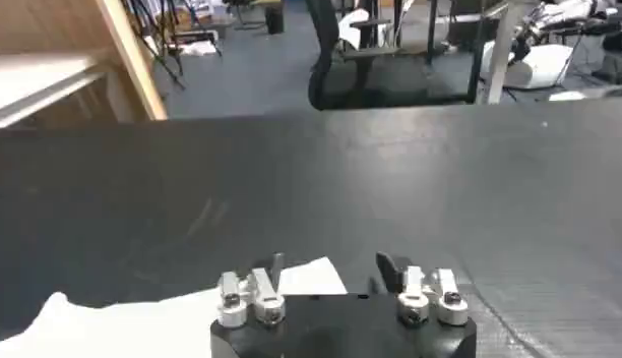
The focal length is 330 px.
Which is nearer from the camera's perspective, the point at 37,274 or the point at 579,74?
the point at 37,274

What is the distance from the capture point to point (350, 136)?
40.5cm

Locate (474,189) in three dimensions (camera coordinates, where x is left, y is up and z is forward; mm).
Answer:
(-150, -10, 301)

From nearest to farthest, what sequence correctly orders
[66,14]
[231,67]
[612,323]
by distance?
[612,323], [66,14], [231,67]

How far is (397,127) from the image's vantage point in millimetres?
413

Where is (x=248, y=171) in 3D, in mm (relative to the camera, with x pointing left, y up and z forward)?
(69, 8, 367)

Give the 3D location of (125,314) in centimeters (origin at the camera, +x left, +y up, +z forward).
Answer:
(13.1, -9.5, 23.2)

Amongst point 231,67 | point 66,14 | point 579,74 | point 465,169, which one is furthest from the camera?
point 231,67

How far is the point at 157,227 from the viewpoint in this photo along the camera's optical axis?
0.31 m

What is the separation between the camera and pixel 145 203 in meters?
0.34

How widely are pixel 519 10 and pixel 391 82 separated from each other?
1.961 ft

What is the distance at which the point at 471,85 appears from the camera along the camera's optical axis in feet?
7.50

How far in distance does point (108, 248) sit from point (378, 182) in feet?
0.83

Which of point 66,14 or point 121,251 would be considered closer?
point 121,251

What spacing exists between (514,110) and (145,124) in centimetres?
52.1

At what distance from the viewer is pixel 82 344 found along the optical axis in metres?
0.22

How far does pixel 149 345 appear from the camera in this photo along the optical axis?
0.21 m

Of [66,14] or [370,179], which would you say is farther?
[66,14]

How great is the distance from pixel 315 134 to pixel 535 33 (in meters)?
1.69

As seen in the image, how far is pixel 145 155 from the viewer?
42.4 cm

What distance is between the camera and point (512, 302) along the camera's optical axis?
208 millimetres

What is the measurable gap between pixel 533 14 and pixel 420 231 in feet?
6.29

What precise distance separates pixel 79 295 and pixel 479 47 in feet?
7.92
